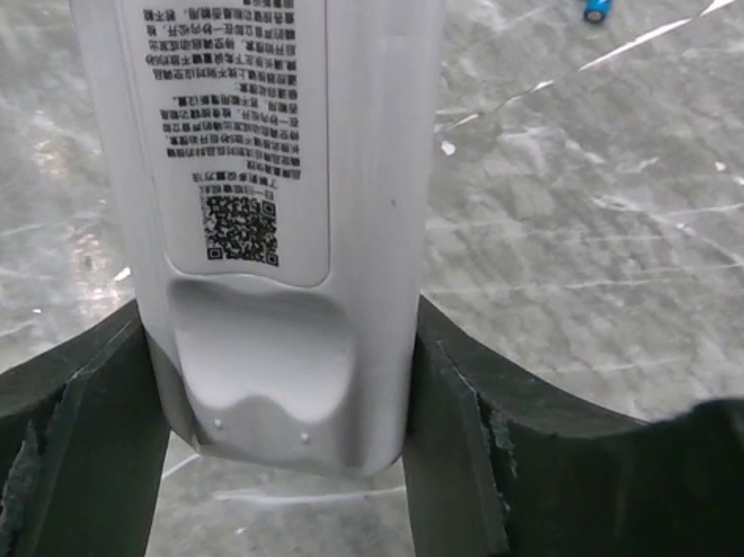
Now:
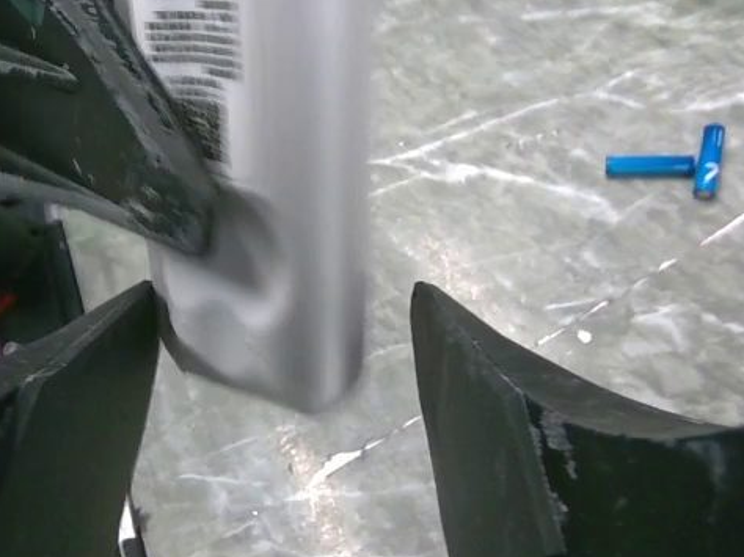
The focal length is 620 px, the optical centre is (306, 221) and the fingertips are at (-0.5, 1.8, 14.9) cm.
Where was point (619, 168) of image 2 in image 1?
out of view
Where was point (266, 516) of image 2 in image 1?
[51, 316]
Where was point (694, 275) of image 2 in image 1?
[567, 100]
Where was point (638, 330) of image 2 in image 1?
[502, 149]
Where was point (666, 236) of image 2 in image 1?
[548, 54]
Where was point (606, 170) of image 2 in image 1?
out of view
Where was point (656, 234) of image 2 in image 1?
[539, 51]
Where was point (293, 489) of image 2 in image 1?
[90, 287]
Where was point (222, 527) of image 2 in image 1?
out of view
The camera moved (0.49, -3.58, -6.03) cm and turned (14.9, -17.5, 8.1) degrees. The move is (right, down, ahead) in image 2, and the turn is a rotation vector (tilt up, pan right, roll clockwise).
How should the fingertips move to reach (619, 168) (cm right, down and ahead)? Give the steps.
Match in image 1: out of view, so can't triangulate
Estimated depth ≈ 33.7 cm
Right of the camera = (x − centre x) × depth / focal length = (619 − 306) × 33.7 / 620 = 17.0 cm
Down from the camera = (y − centre y) × depth / focal length = (168 − 221) × 33.7 / 620 = -2.9 cm
Offset = (right, down, depth) − fingertips = (17.0, -2.9, 33.7) − (-0.5, 1.8, 14.9) = (17.5, -4.7, 18.8) cm
Would closing now pinch that exact spot? no
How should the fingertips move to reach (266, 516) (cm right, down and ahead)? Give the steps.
Match in image 1: (51, 316)
Lens distortion: small, but the point shifts too little to triangulate reliably
Estimated depth ≈ 31.6 cm
Right of the camera ≈ -2.1 cm
Down from the camera ≈ 15.2 cm
Offset = (right, down, depth) − fingertips = (-2.1, 15.2, 31.6) − (-0.5, 1.8, 14.9) = (-1.6, 13.4, 16.7) cm
Would closing now pinch that exact spot? no
